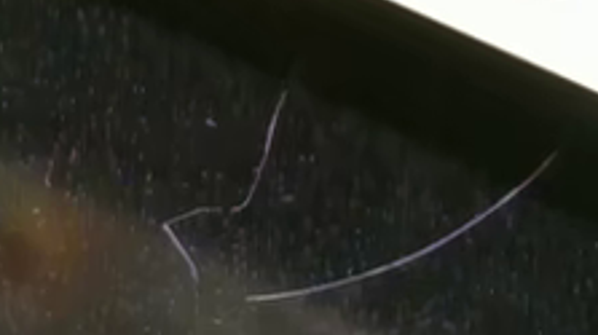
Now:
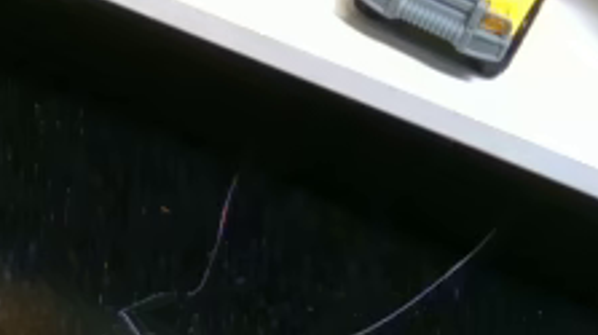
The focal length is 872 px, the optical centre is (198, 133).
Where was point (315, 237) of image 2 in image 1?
[364, 157]
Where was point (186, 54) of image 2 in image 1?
out of view
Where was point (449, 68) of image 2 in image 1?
out of view
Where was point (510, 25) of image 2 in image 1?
out of view
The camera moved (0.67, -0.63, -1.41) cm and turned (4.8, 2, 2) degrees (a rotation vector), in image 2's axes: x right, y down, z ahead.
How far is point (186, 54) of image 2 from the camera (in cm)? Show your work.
Same point in image 1: out of view, so can't triangulate
Depth ≈ 45.2 cm
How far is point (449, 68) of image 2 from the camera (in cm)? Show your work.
Same point in image 1: out of view, so can't triangulate
Depth ≈ 32.1 cm
